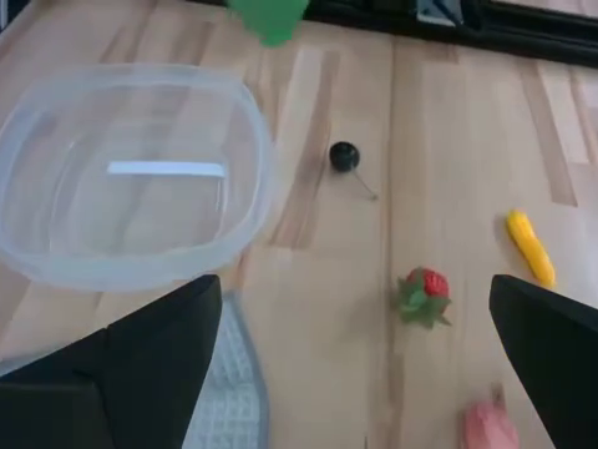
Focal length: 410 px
[request] From the camera's view, the space between the toy and the strawberry at (x=424, y=291) lies on which side of the toy, left or right?
[reply] left
[request] A hand reaching in from which edge of the photo is more likely to knock the strawberry at (x=424, y=291), left or right?
[reply] right
[request] Which way should the toy slide to get farther from the centre of the photo, left or right?
[reply] right
